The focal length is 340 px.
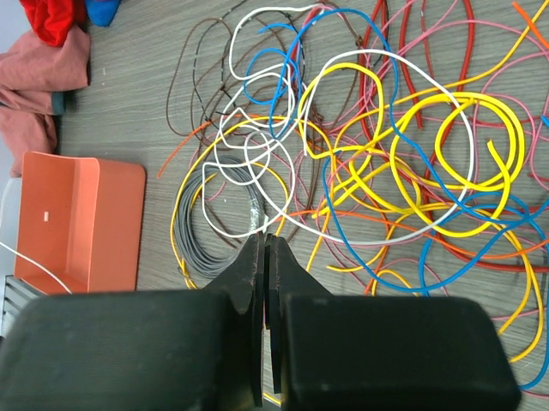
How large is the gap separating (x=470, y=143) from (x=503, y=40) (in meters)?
0.07

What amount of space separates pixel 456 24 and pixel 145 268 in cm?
38.6

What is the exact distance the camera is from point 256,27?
12.40 inches

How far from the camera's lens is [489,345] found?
31 millimetres

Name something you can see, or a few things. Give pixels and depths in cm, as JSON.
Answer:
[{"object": "grey coil", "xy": [206, 258], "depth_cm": 33.9}]

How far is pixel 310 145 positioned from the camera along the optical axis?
275mm

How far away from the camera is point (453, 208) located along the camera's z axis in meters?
0.20

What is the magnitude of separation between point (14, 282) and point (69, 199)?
28.4 centimetres

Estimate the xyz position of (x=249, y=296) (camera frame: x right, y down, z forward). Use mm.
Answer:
(-6, 22, 80)

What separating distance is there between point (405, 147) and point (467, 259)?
84 mm

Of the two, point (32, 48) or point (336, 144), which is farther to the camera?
point (32, 48)

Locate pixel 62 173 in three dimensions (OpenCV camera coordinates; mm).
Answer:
(-321, -48, 500)

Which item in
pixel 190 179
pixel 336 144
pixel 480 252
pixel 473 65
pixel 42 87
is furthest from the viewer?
pixel 42 87

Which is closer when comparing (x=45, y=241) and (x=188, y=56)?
(x=188, y=56)

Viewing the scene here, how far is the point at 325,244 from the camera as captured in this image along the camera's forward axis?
0.27m

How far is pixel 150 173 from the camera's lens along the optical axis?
0.41 meters

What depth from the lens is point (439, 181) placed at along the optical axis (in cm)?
18.7

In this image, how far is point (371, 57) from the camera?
0.25 metres
